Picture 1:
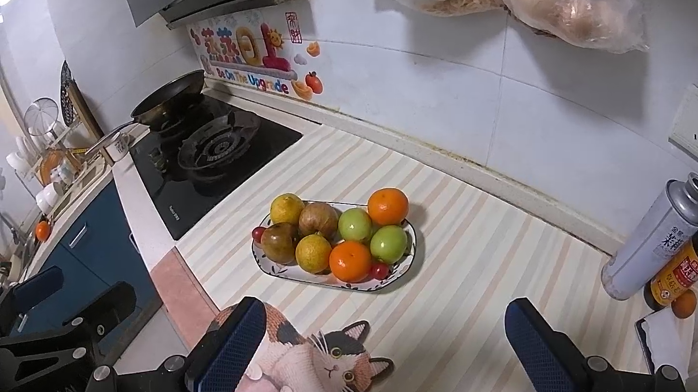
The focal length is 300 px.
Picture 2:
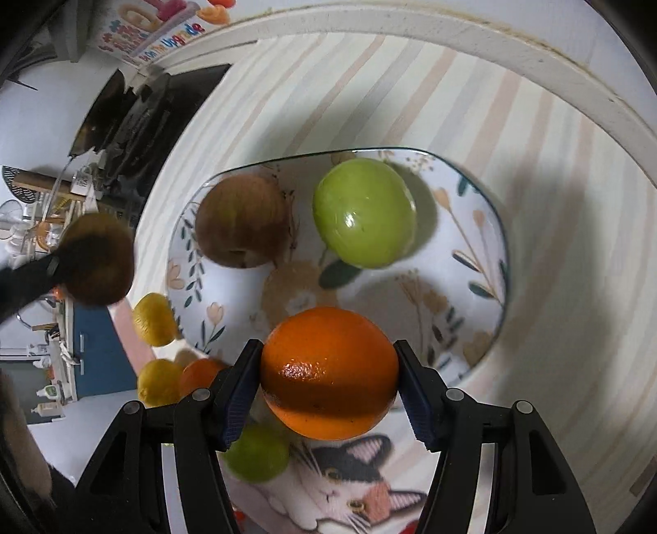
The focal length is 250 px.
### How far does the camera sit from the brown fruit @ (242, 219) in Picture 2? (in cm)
13.7

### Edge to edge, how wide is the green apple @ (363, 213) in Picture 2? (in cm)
5.2

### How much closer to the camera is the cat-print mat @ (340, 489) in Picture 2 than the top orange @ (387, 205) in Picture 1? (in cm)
29.0

